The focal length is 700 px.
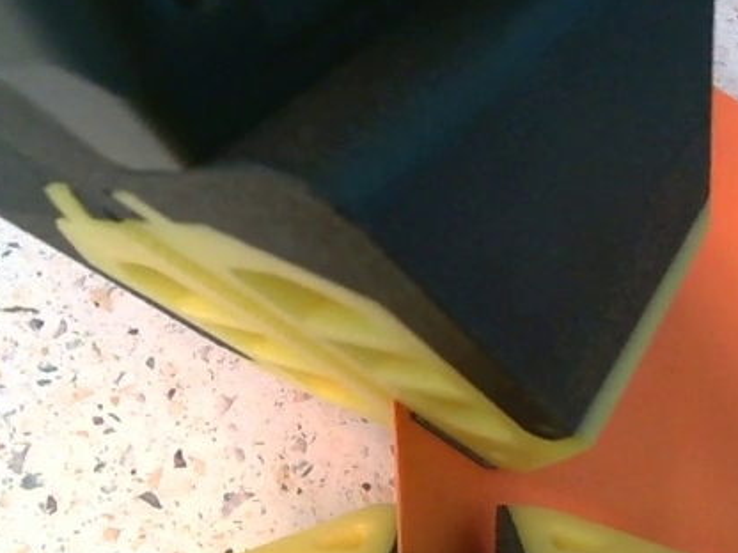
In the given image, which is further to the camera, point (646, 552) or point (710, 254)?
point (710, 254)

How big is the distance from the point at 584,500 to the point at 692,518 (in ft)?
0.073

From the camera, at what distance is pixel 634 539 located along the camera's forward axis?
74mm

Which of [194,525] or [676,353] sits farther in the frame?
[676,353]

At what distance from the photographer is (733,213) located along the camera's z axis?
16.6 centimetres

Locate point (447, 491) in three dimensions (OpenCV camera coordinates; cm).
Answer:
(1.2, 3.3, 10.4)

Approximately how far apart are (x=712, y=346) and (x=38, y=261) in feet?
0.454

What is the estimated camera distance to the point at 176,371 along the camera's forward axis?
129 millimetres

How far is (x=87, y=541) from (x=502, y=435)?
76 mm

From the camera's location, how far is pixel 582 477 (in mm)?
127

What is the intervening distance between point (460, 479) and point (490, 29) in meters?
0.078

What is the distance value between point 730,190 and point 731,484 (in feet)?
0.257

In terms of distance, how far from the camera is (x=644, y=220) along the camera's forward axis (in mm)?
61

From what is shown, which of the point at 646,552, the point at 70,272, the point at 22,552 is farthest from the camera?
the point at 70,272

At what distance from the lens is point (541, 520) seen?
0.264ft

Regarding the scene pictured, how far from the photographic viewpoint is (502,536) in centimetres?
8.6

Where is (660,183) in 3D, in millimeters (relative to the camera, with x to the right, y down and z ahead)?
(27, -9, 61)

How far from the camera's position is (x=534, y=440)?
0.215 feet

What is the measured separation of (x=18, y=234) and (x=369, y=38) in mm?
114

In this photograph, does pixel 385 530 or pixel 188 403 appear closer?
pixel 385 530

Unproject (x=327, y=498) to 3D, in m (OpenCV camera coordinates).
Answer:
(-0.007, 0.038, 0.120)

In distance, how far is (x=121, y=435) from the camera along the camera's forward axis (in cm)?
12.1

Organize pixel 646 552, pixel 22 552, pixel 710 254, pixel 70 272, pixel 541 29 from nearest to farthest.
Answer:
pixel 541 29 → pixel 646 552 → pixel 22 552 → pixel 70 272 → pixel 710 254
